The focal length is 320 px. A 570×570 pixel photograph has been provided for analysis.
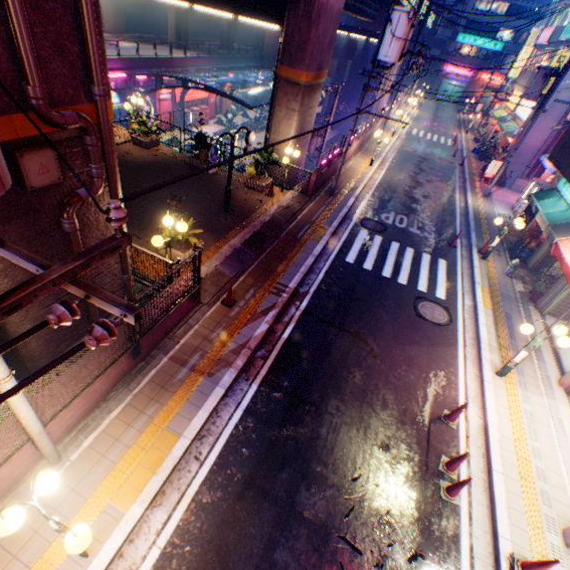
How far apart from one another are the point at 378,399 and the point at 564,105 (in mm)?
25301

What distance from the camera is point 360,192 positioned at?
19.4 meters

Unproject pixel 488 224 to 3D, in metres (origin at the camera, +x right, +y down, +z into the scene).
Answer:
(11.53, -3.40, 19.04)

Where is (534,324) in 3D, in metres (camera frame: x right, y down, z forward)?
(9.18, 1.47, 12.29)

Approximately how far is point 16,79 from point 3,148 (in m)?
0.94

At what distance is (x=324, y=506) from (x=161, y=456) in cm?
336

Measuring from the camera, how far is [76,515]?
5113 millimetres

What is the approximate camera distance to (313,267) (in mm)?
12492

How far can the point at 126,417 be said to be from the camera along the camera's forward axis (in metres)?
6.51

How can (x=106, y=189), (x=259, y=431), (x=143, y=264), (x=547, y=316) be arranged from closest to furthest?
(x=106, y=189), (x=259, y=431), (x=143, y=264), (x=547, y=316)

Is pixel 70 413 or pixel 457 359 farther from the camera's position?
pixel 457 359

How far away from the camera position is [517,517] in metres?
6.73

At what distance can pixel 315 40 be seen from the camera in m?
13.6

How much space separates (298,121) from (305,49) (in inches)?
107

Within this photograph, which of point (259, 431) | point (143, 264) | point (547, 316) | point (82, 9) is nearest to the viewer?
point (82, 9)

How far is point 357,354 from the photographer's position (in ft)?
31.3

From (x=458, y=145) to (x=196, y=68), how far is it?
102 feet

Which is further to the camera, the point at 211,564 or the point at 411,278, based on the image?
the point at 411,278

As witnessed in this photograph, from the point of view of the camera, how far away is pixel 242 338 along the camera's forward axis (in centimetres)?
882

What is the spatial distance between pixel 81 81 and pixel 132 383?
19.2ft

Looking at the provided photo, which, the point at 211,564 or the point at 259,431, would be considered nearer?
the point at 211,564

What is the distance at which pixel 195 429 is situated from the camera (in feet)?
21.8

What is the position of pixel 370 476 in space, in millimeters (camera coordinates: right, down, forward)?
(1837, 4143, 6917)
